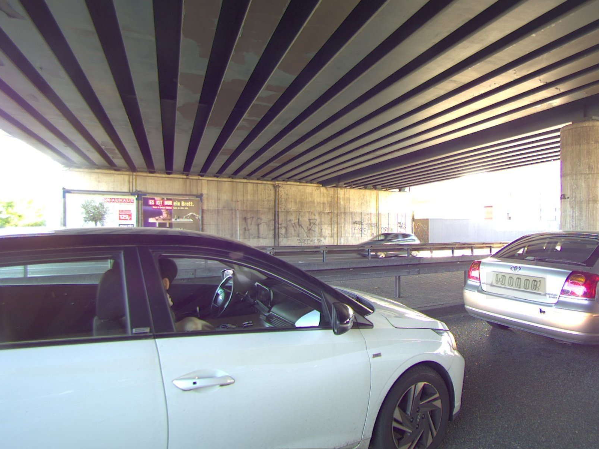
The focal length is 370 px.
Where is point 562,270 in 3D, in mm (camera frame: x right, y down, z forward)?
(2891, 487, 3896)

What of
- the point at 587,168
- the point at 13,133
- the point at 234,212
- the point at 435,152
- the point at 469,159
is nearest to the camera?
the point at 587,168

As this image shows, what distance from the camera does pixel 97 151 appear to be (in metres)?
21.3

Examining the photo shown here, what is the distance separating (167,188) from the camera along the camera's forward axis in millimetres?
24319

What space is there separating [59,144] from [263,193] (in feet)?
42.0

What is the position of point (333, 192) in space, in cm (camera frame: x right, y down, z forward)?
(280, -255, 3015)

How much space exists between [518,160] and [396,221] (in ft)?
43.2

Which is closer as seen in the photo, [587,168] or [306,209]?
[587,168]

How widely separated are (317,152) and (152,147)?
8.01 meters

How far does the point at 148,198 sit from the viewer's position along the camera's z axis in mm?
23716

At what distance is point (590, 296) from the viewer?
3.76m

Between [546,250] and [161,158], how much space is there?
802 inches

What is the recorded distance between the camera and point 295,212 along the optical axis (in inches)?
1121

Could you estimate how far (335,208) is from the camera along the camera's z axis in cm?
3022

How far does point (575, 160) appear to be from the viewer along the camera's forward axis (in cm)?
1177

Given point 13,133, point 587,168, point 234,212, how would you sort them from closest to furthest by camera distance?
point 587,168 < point 13,133 < point 234,212

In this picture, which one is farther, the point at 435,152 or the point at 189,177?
the point at 189,177

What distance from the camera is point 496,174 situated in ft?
216

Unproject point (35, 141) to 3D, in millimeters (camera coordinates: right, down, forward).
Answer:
(-11809, -3566, 17189)

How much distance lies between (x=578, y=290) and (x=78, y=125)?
61.4 ft

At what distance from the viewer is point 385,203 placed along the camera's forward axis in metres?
32.7

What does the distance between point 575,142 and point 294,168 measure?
16168 mm

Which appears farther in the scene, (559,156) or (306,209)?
(306,209)
